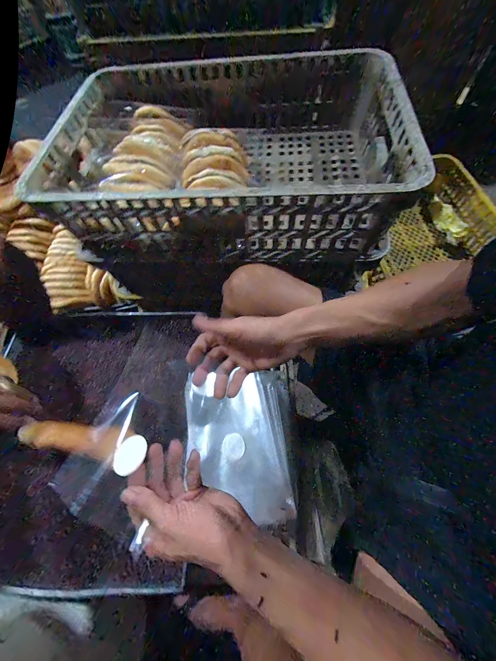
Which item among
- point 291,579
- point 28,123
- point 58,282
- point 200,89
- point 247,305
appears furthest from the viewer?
point 58,282

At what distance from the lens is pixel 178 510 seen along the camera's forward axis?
0.794 feet

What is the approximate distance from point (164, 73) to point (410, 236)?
0.624m

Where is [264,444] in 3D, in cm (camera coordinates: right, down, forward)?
(2.9, 19.8, 42.5)

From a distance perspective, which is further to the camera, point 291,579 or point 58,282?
point 58,282

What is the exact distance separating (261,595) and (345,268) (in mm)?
449

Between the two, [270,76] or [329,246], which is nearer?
[329,246]

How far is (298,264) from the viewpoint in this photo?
461 mm

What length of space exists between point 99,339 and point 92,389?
118 mm

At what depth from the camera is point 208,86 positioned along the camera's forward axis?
564 millimetres

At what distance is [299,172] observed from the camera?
544mm

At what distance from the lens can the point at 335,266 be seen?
452 mm

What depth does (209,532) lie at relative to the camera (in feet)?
0.764

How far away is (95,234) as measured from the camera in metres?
0.434

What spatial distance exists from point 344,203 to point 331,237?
0.218 feet

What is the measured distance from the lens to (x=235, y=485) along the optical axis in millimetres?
391

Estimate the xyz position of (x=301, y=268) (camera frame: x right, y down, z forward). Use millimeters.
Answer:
(102, -118, 467)

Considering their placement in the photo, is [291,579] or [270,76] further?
[270,76]

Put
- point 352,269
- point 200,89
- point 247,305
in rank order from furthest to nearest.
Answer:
point 200,89, point 352,269, point 247,305

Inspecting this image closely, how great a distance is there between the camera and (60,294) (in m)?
0.776

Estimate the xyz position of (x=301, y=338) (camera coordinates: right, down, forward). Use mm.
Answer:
(67, 10, 304)

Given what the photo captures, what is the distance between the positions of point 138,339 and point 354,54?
676 mm

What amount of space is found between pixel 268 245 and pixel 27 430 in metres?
0.472
